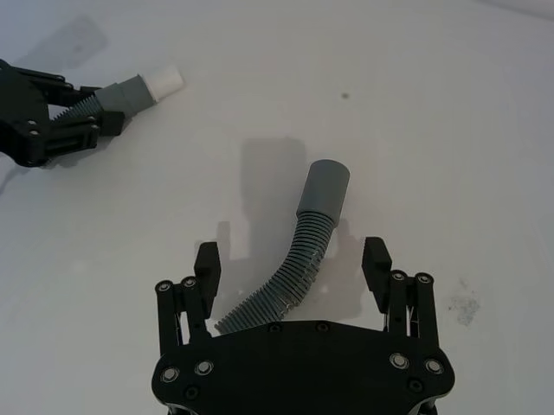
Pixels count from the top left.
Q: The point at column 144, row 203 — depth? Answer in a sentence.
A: From the look of it, the point at column 144, row 203 is 23.7 cm from the camera.
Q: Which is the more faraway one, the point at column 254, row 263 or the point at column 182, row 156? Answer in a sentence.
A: Given the point at column 254, row 263 and the point at column 182, row 156, the farther one from the lens is the point at column 182, row 156.
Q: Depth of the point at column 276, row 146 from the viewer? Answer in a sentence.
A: The distance between the lens and the point at column 276, row 146 is 24.6 cm.
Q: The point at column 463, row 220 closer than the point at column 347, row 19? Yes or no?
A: yes
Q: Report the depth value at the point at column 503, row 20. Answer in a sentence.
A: Looking through the camera, the point at column 503, row 20 is about 27.7 cm away.
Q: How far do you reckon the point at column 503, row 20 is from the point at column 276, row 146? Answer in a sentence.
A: The Euclidean distance from the point at column 503, row 20 to the point at column 276, row 146 measures 21.9 cm.
